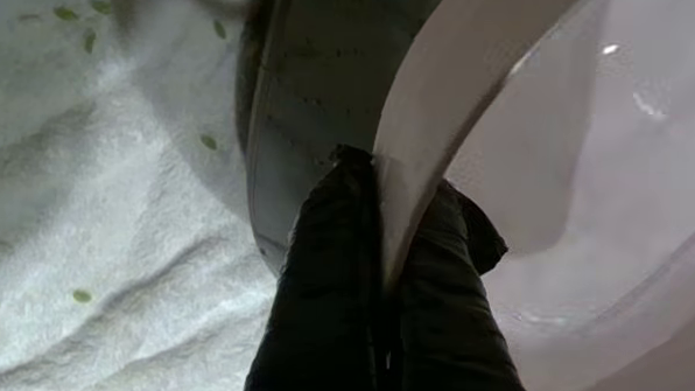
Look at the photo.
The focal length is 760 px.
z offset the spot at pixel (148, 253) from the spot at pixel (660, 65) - 18.2 cm
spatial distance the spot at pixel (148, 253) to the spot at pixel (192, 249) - 2.2 cm
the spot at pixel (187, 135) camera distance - 33.6 cm
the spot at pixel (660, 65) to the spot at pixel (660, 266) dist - 5.1 cm
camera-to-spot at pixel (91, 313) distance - 34.7 cm
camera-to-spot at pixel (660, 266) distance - 19.0 cm
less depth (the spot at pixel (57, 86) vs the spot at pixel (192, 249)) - the spot at pixel (57, 86)
